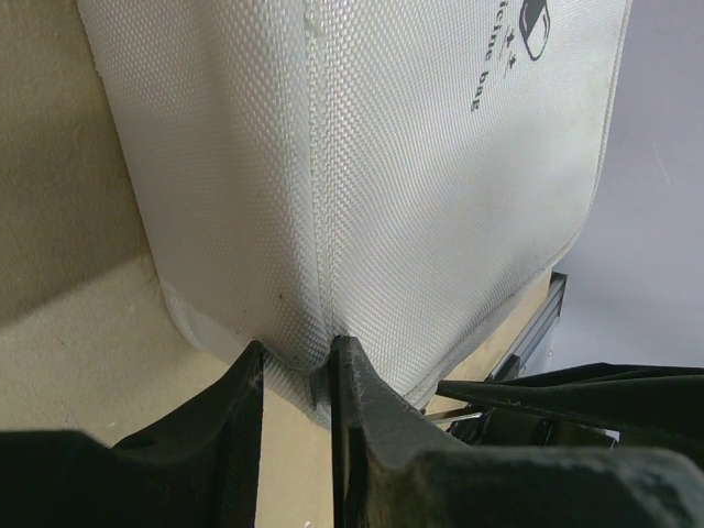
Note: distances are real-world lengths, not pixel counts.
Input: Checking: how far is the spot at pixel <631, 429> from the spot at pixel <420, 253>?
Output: 8.2 centimetres
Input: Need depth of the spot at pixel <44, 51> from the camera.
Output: 12.8 centimetres
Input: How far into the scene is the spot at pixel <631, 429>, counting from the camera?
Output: 14.3 centimetres
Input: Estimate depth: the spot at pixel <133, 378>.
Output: 17.9 centimetres
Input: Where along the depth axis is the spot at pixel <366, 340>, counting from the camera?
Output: 14.6 centimetres
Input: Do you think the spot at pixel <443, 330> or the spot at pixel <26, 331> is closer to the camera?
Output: The spot at pixel <26, 331>
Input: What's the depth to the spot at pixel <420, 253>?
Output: 15.8 centimetres
